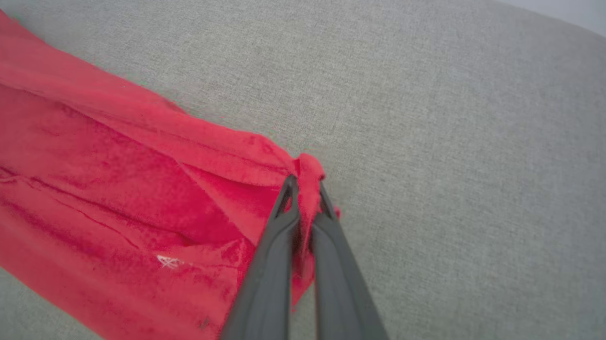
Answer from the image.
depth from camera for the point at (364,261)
156mm.
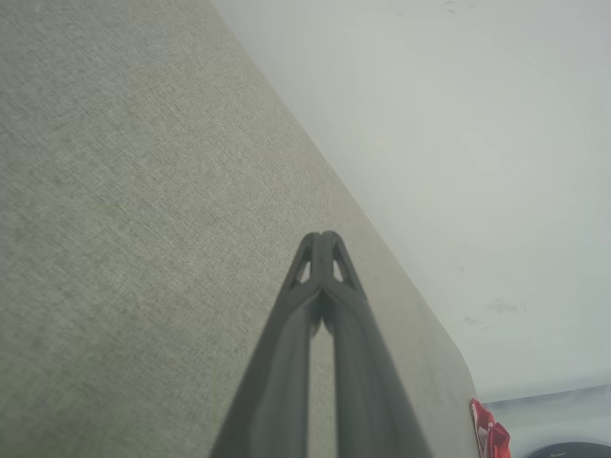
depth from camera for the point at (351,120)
593mm.
